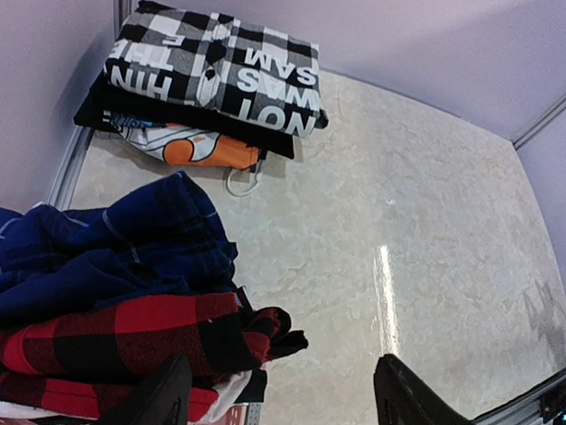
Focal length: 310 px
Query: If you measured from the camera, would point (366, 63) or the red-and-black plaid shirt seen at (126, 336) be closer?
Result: The red-and-black plaid shirt seen at (126, 336)
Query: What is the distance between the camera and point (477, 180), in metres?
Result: 0.648 m
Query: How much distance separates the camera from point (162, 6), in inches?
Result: 16.2 in
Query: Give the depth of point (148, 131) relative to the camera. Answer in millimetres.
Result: 371 mm
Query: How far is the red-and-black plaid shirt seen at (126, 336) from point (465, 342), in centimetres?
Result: 52.0 cm
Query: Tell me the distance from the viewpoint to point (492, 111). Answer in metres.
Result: 0.754 m
